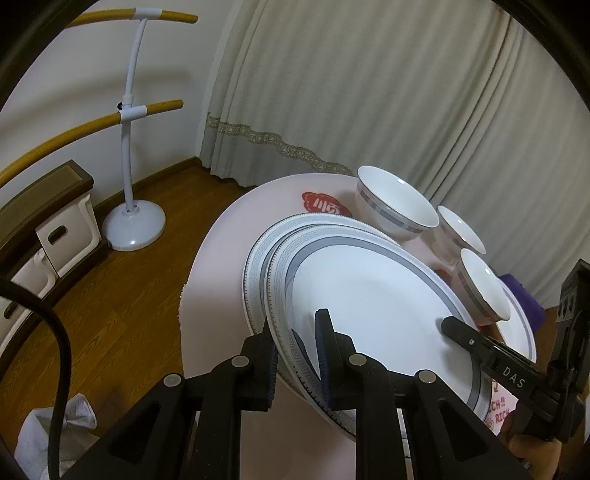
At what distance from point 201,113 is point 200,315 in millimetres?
1764

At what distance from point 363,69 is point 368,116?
265 mm

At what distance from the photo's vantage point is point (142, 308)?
0.847 metres

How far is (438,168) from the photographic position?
94.5 centimetres

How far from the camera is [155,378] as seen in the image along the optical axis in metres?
0.687

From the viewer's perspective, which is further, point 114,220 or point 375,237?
point 114,220

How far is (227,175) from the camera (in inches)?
62.79

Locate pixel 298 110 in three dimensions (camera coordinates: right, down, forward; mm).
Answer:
(17, -833, 1142)

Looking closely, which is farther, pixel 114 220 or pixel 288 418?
pixel 114 220

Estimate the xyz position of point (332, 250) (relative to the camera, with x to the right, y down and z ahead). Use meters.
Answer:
(0.029, -0.006, 0.184)

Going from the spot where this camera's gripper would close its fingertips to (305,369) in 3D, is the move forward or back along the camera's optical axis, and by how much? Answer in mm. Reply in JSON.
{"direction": "back", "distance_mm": 36}

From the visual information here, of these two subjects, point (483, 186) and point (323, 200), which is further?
point (483, 186)

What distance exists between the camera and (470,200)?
0.986m

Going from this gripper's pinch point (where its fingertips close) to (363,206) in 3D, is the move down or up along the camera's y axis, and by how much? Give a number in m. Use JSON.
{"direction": "up", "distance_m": 0.098}

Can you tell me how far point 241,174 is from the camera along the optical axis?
1.559 m

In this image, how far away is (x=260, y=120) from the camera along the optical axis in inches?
50.03

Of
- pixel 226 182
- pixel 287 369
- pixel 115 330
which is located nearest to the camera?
pixel 287 369

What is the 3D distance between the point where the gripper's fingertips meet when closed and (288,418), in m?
0.073

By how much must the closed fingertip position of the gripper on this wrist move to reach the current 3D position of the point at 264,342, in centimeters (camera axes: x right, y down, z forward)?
(-1.2, 0.0, -3.8)

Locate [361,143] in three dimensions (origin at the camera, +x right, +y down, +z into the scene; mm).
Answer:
(352, -611, 1114)

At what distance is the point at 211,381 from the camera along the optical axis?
2.63 inches

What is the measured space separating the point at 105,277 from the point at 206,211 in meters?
0.730

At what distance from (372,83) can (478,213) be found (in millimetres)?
891

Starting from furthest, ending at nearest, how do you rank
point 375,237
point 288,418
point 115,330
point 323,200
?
point 115,330
point 323,200
point 375,237
point 288,418

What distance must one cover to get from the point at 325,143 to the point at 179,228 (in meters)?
0.948

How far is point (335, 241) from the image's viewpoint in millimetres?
189

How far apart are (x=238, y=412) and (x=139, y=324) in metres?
0.999
